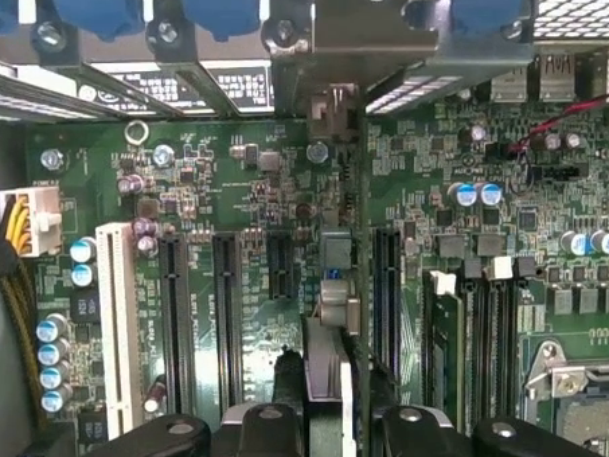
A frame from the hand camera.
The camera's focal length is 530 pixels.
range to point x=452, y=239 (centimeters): 21
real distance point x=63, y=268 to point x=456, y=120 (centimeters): 16
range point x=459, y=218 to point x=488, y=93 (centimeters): 5
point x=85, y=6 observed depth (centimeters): 8
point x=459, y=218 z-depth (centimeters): 21
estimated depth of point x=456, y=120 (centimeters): 20
